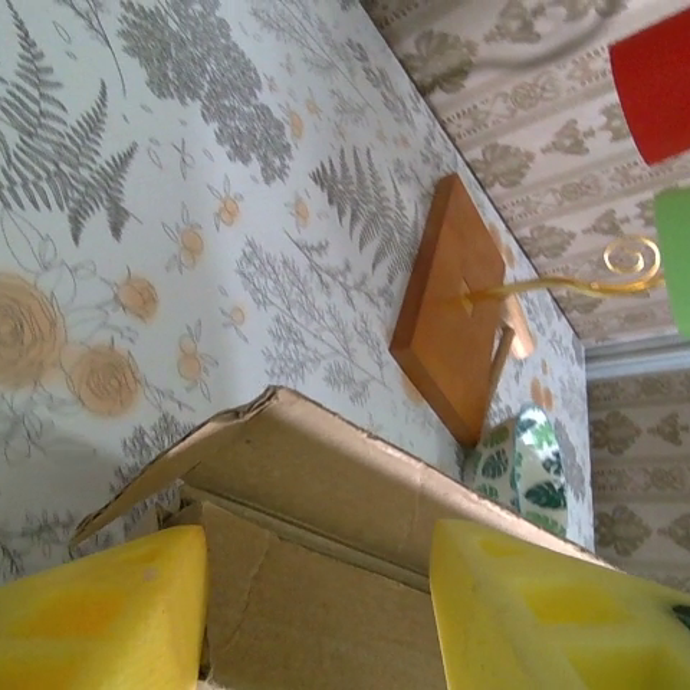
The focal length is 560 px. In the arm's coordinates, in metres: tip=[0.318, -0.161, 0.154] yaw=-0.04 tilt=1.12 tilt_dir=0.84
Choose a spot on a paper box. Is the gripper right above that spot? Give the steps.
Paper box: at (334, 489)
Spot straight below the gripper: (256, 549)
Gap right in the picture ~ 0.013 m
Gap up in the picture ~ 0.011 m
Picture right, in the arm's axes = (cos(yaw), sin(yaw)) = (cos(-0.04), sin(-0.04)) = (0.999, -0.040)
Picture up, in the arm's axes = (-sin(yaw), cos(yaw)) = (0.040, 0.999)
Move = gap right * picture right + gap up * picture up = 0.013 * (0.999, -0.040) + 0.011 * (0.040, 0.999) = (0.013, 0.010) m
Goal = tip + move = (0.318, -0.161) + (0.013, 0.010) = (0.331, -0.151) m
Length of the move = sqrt(0.013**2 + 0.010**2) = 0.016 m
Lined up (within 0.02 m)? 0.016 < 0.02, so yes
